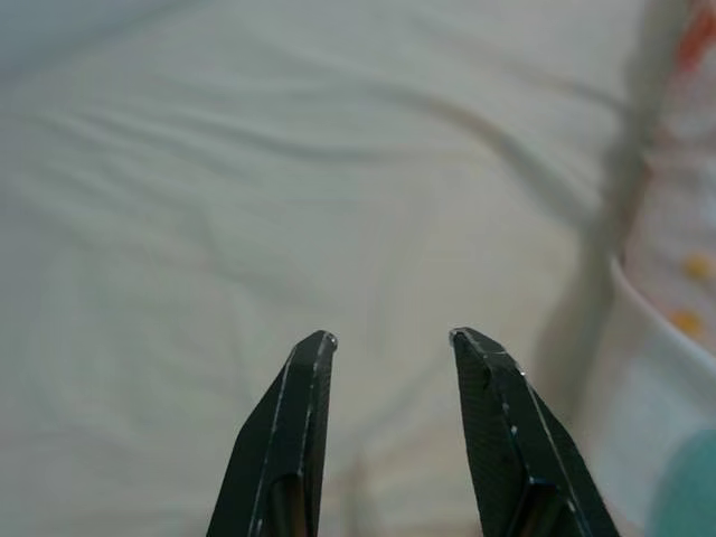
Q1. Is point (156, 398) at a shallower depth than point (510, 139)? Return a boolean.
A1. True

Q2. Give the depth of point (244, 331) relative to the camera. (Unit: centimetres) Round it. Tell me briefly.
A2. Roughly 36 centimetres from the viewpoint.

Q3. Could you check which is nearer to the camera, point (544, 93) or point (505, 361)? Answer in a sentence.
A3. Point (505, 361) is closest.

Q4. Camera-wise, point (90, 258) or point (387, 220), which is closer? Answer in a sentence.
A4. Point (387, 220) is closer to the camera.

